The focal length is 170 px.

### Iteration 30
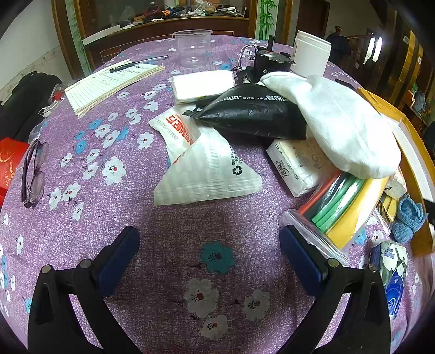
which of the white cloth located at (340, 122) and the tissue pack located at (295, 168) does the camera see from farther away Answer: tissue pack
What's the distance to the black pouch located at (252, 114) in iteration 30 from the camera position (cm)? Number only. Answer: 10.5
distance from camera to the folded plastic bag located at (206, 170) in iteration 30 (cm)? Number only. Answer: 10.8

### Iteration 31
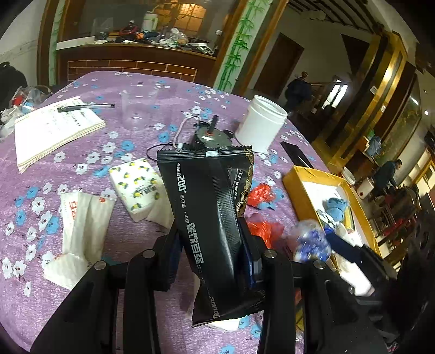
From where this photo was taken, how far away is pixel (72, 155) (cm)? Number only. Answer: 19.8
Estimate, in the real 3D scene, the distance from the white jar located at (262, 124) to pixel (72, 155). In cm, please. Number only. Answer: 35.2
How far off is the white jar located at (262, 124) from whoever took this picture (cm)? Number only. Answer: 31.8
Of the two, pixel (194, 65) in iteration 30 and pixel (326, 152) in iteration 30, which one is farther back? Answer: pixel (194, 65) in iteration 30

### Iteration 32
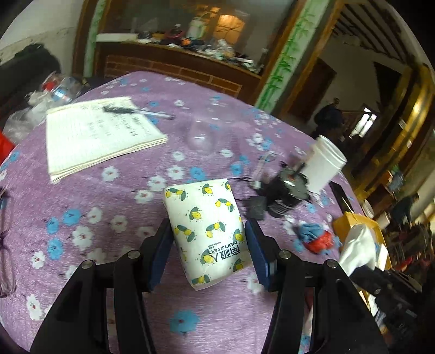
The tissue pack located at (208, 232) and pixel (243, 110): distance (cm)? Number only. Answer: 47.0
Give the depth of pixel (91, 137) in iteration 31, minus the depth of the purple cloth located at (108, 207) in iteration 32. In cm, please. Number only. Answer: 7.7
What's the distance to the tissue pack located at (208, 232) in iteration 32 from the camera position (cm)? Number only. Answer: 10.5
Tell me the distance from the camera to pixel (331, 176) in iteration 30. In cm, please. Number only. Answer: 9.6
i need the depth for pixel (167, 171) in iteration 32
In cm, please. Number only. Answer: 22.6
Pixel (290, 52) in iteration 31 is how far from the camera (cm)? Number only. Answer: 343.4
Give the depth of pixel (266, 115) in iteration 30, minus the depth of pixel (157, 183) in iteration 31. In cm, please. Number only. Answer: -8.3
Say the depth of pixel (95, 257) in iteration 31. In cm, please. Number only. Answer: 12.3
